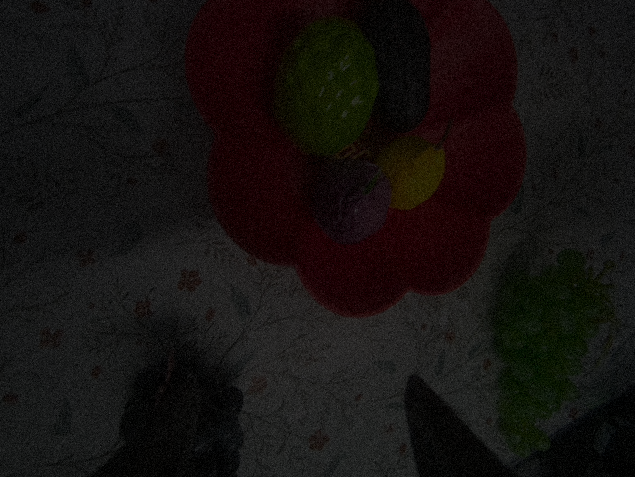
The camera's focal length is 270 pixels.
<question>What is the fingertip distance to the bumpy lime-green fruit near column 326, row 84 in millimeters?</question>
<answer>146 millimeters</answer>
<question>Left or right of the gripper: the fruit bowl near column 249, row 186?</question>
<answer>left</answer>
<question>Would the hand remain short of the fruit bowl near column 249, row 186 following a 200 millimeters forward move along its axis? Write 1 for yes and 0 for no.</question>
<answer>0</answer>
